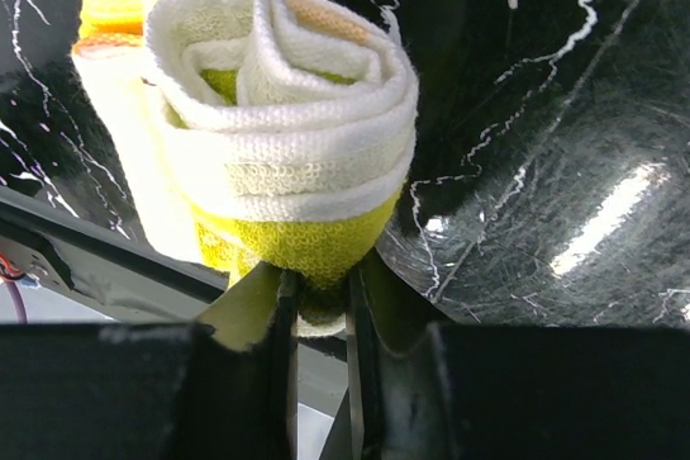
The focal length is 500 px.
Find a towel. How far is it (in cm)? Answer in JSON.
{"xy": [186, 89], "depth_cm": 9.4}
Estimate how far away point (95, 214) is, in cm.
26.5
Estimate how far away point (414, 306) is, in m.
0.087
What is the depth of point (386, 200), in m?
0.104
